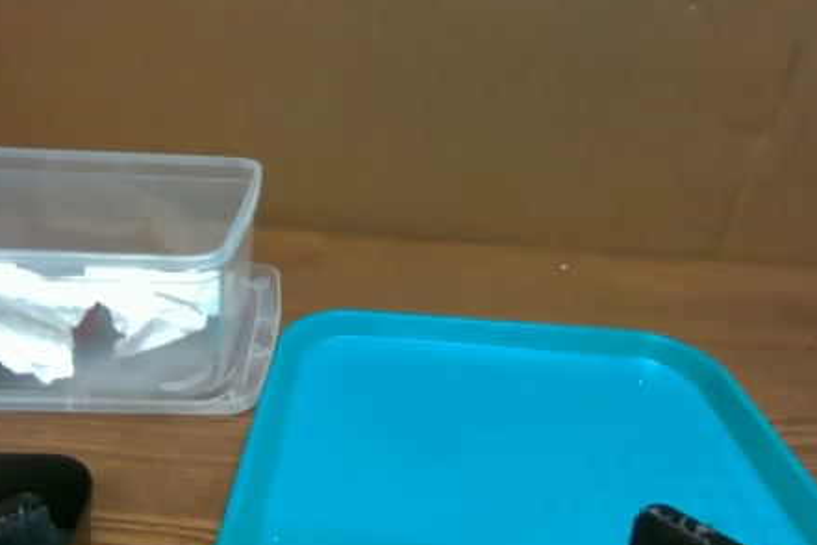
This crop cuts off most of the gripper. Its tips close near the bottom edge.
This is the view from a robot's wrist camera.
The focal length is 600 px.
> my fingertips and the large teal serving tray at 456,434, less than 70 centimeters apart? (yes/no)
yes
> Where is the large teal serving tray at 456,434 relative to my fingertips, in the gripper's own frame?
right 6.6 centimeters, down 14.9 centimeters, forward 22.0 centimeters
